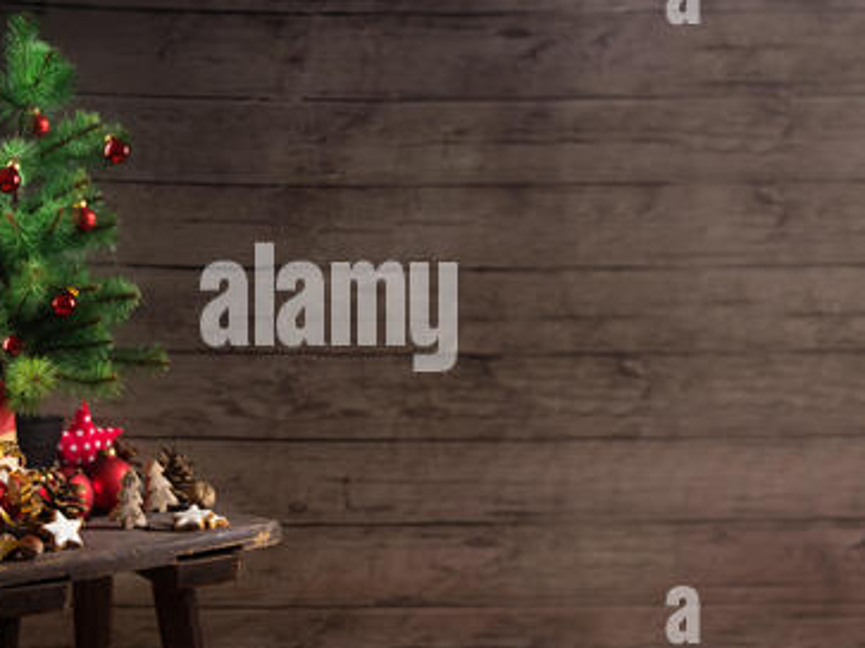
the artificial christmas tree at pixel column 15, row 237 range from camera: 1.63 meters
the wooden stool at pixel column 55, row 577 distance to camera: 1.48 meters
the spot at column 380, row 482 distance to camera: 1.99 meters
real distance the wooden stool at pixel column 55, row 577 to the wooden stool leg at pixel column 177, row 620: 0.17 meters
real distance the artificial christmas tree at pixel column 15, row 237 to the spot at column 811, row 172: 1.10 meters
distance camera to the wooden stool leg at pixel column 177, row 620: 1.59 meters
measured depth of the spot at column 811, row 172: 2.00 meters
